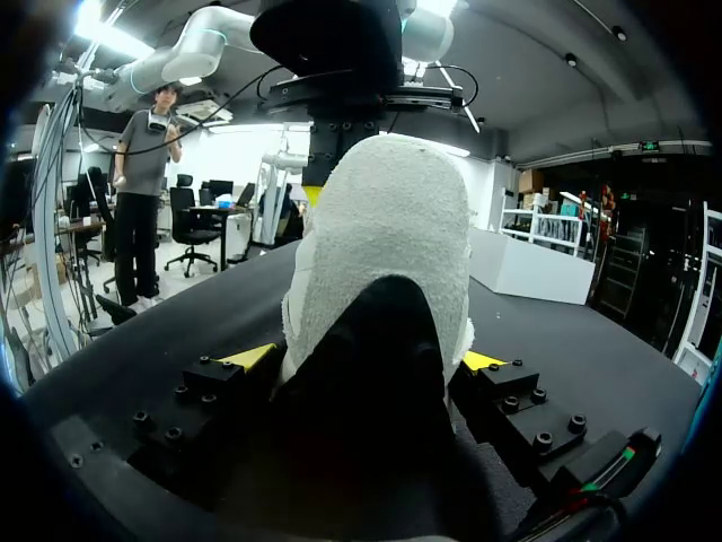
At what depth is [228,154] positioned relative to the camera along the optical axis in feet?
14.035

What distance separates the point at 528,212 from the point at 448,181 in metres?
4.506

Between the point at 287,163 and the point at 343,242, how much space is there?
190.7 centimetres

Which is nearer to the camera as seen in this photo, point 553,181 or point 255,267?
point 255,267

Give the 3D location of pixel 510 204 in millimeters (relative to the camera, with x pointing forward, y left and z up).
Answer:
(4309, -3178, 1324)

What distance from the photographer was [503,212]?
13.998 feet

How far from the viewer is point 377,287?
7.1 centimetres

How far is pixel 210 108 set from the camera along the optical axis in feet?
10.085

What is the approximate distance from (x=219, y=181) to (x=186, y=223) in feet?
8.788

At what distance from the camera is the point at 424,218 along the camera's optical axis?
0.074m

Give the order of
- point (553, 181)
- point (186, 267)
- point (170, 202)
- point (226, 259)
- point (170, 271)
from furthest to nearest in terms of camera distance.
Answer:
point (553, 181)
point (186, 267)
point (170, 271)
point (170, 202)
point (226, 259)

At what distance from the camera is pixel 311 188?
0.468ft

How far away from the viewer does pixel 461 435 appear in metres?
0.090

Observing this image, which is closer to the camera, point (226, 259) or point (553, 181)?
point (226, 259)

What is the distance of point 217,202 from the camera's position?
1611 millimetres

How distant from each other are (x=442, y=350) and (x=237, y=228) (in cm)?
262.7

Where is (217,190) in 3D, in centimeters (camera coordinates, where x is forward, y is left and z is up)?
(411.8, 302.0, 158.3)

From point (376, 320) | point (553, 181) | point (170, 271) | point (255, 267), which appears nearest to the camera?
point (376, 320)

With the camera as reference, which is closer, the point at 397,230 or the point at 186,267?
the point at 397,230

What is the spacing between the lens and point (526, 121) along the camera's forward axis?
3175 millimetres

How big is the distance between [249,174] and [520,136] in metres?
5.804

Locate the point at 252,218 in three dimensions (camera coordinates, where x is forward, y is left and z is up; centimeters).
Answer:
(208.7, 105.9, 46.0)

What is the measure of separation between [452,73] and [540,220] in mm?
2768
